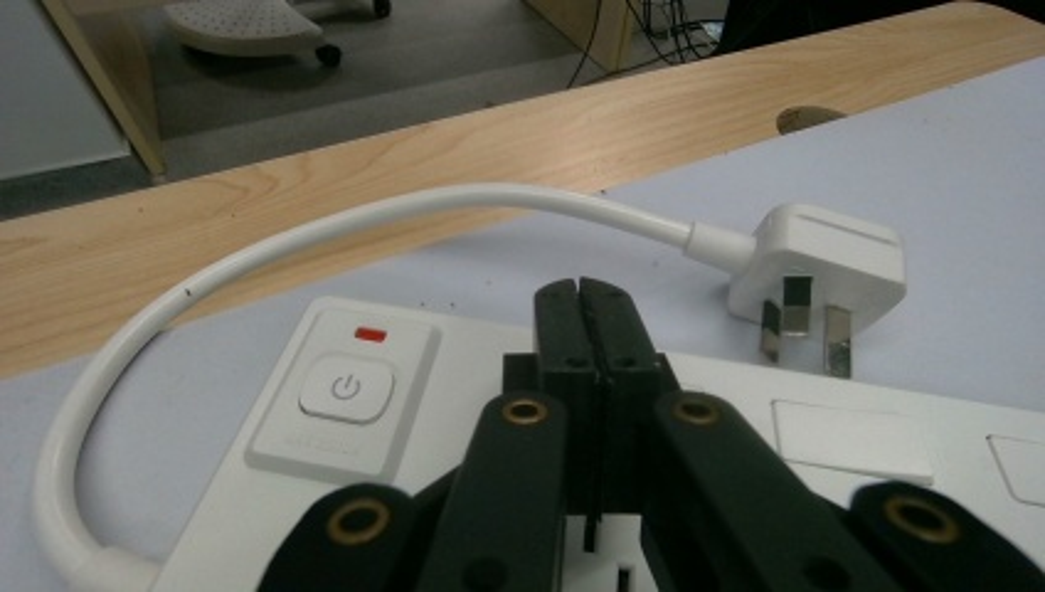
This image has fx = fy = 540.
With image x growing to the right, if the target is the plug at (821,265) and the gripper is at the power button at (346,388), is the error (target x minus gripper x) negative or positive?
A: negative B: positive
B
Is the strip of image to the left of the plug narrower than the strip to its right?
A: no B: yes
A
